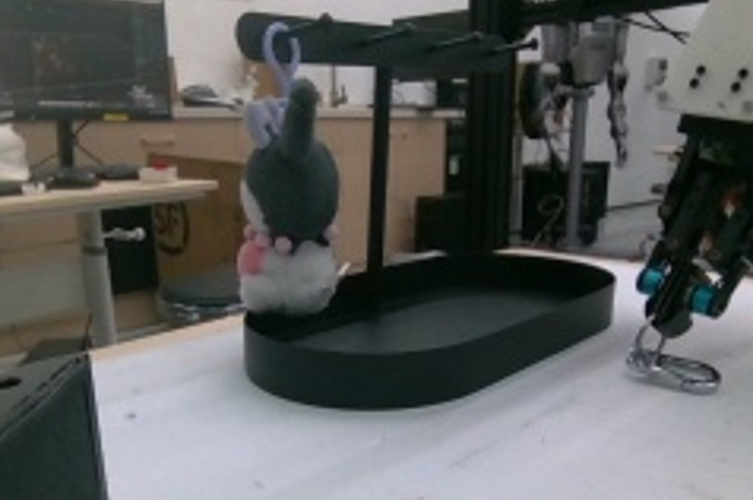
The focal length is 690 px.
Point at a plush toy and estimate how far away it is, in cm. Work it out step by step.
Pixel: (289, 188)
Edges: (287, 99), (287, 311)
Size in the image = 311 − 99 = 212 px
True size ≈ 11.8 cm
Distance from the camera = focal length × true size ÷ size in the image = 690 × 11.8 ÷ 212 = 38.4 cm
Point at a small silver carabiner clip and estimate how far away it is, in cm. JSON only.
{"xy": [688, 375], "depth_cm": 35.9}
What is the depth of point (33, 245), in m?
2.283
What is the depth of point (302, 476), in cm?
27.3
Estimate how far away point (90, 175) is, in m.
1.654
